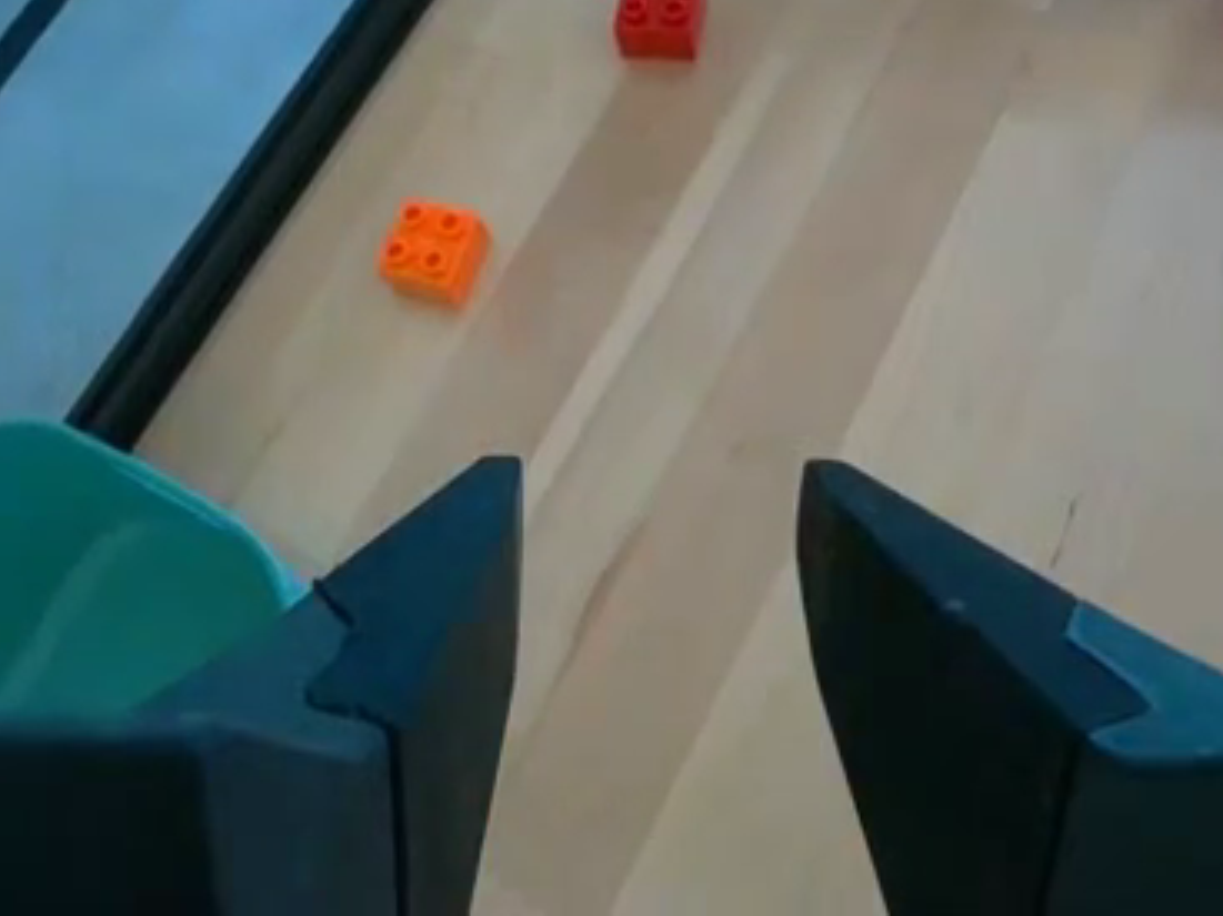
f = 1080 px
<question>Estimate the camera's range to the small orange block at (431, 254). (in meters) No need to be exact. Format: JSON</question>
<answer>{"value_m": 0.41}</answer>
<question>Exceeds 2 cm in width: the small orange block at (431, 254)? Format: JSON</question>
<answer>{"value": true}</answer>
